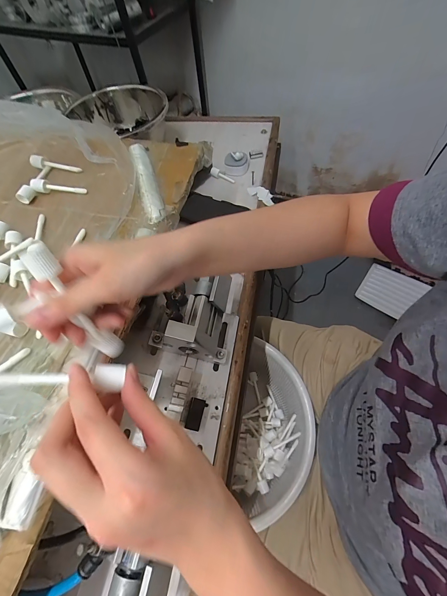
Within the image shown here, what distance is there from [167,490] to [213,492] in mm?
36

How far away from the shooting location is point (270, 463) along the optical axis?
52.5 cm

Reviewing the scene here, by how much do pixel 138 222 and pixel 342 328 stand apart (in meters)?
0.463

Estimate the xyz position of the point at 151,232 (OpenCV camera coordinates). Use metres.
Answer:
(-0.092, -0.084, 0.337)

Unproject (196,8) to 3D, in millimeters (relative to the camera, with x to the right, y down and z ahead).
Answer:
(-103, -1127, 1030)

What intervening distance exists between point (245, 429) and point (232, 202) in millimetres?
506

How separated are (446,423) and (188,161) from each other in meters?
0.437

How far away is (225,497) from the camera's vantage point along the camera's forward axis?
16.7cm

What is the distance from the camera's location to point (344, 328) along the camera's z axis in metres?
0.576

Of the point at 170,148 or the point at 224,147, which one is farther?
the point at 224,147

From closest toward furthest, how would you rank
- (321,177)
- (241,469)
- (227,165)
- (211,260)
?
(211,260) → (241,469) → (227,165) → (321,177)

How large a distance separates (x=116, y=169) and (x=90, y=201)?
6.6 cm

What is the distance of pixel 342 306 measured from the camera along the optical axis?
1207mm

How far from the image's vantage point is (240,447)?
0.557 metres

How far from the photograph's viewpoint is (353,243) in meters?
0.296

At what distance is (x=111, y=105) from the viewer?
0.655m

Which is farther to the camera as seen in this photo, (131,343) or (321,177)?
(321,177)

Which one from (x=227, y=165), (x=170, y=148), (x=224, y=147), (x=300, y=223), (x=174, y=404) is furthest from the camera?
(x=224, y=147)

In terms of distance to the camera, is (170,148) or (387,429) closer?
(387,429)

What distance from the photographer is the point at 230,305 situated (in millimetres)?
451

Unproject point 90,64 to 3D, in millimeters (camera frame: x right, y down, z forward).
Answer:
(-693, -1217, 1378)

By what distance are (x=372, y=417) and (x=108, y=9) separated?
4.114ft

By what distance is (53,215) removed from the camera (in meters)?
0.387
